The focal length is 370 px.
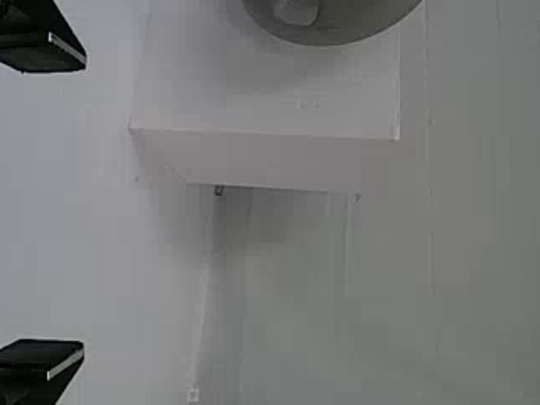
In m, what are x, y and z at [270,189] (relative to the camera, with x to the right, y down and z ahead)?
(0.001, -0.037, 1.067)

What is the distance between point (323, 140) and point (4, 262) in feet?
1.342

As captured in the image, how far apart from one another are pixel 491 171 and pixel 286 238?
0.614 meters

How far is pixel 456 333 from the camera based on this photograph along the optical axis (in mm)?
936

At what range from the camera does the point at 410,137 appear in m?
1.084

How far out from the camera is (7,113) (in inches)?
13.33

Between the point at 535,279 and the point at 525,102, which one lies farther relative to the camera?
the point at 525,102

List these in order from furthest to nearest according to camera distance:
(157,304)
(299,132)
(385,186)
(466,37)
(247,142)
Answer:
1. (466,37)
2. (385,186)
3. (157,304)
4. (247,142)
5. (299,132)

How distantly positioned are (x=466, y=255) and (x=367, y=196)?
304mm

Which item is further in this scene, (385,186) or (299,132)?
(385,186)

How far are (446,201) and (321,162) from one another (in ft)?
1.925

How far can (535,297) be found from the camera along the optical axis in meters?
0.946

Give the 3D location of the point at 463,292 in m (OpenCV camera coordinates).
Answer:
(0.506, 0.237, 0.959)

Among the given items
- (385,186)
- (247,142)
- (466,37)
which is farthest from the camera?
(466,37)

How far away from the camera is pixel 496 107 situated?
1.092 metres

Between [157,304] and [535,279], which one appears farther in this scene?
[535,279]

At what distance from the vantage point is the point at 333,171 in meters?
0.639

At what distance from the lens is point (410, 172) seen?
41.46 inches

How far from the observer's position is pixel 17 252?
357 millimetres

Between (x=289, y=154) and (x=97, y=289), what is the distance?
34.7 centimetres

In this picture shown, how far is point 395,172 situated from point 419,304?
368mm

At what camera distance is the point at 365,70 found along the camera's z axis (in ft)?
1.753

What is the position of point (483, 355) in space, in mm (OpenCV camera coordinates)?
(539, 386, 921)
